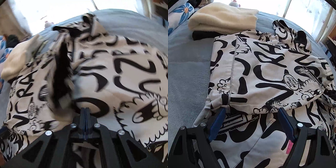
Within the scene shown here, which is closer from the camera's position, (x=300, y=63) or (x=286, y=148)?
(x=286, y=148)

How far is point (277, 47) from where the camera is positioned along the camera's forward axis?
9.68 inches

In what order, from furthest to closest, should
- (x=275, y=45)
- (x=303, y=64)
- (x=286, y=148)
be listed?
(x=275, y=45)
(x=303, y=64)
(x=286, y=148)

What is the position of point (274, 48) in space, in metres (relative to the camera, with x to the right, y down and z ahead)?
(0.074, -0.115, 0.237)

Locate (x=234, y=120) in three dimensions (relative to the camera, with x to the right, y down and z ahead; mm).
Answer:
(-30, 61, 123)

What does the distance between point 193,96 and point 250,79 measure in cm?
12.2

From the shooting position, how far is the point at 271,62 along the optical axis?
201 millimetres

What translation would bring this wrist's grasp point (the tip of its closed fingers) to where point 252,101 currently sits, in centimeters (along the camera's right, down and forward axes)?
(0.3, -1.1, 0.5)

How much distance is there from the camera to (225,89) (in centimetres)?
12.9

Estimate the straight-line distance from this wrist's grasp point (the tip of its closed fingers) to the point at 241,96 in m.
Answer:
0.025

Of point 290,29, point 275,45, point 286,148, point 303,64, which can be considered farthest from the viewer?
point 290,29

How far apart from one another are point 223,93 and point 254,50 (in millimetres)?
143

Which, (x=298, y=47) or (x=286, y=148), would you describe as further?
(x=298, y=47)

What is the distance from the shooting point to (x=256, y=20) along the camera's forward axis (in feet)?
0.794

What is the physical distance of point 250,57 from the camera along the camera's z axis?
0.599 ft

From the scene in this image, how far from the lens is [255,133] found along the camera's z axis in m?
0.118

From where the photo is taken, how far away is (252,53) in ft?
0.634

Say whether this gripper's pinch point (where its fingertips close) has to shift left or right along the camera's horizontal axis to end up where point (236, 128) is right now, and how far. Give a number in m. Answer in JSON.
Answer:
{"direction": "left", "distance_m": 0.024}

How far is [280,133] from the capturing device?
0.120 metres

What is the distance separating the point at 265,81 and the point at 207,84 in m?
0.122

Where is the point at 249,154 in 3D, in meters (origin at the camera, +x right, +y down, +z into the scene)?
(-0.004, 0.117, 0.094)

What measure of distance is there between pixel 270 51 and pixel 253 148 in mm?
247

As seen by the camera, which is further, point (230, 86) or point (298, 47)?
point (298, 47)

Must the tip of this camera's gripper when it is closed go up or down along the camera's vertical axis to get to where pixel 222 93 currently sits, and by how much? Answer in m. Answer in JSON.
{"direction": "up", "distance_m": 0.025}

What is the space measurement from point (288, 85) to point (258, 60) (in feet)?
0.320

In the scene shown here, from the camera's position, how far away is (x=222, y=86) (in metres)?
0.132

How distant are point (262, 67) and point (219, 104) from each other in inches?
4.85
